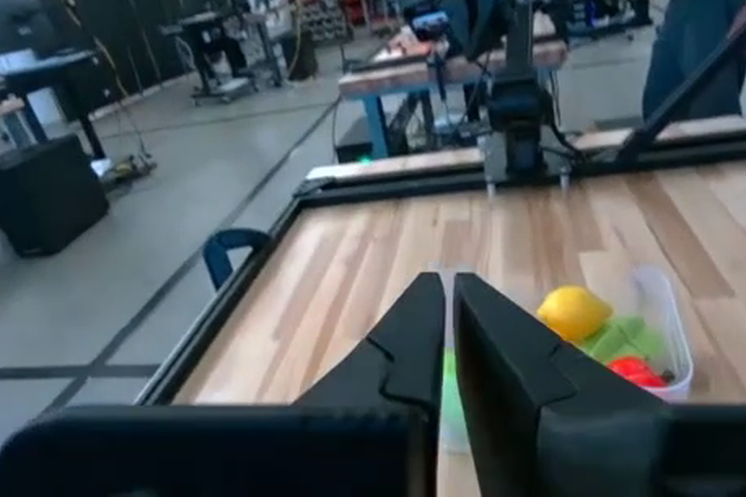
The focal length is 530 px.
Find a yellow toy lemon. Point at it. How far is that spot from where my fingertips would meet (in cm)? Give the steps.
Where the fingertips would meet: pixel (456, 300), depth ~ 11.0 cm
Yellow toy lemon: pixel (575, 312), depth ~ 41.9 cm
Forward = object depth - fingertip depth = 41.9 - 11.0 = 30.9 cm
Right of the fingertips ~ 12.4 cm
Down from the fingertips ~ 6.4 cm
Straight-line distance = sqrt(forward**2 + right**2 + down**2) = sqrt(30.9**2 + 12.4**2 + 6.4**2) = 33.9 cm
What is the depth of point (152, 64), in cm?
503.6
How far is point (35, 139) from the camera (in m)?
3.313
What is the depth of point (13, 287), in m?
2.767
